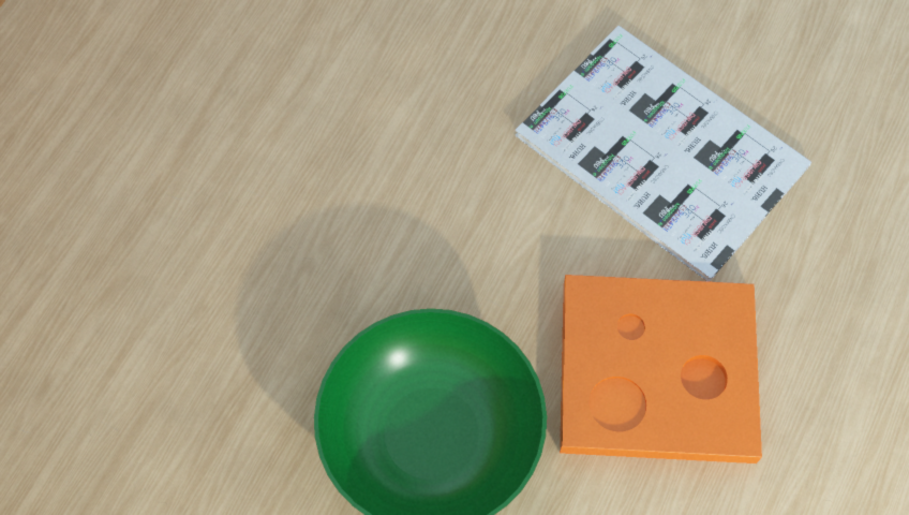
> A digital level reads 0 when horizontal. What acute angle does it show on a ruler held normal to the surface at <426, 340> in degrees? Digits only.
40
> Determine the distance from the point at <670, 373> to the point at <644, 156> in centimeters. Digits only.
18.3
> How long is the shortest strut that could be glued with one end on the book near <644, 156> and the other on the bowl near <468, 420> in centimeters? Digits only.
15.1
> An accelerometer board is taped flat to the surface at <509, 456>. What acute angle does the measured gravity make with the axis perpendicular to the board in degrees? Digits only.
44
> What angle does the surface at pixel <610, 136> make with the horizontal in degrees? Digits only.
0
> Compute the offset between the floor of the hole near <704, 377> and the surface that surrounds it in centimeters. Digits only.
0.8
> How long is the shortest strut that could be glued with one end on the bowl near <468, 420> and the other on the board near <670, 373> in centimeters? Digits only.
2.3
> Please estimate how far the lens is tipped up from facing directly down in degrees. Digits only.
24
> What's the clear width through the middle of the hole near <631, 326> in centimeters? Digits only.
2.1
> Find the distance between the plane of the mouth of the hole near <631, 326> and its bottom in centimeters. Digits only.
0.4
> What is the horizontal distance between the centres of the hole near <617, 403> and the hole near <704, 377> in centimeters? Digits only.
6.6
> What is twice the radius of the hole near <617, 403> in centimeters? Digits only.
4.1
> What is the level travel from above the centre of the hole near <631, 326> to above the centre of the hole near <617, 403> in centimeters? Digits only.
6.0
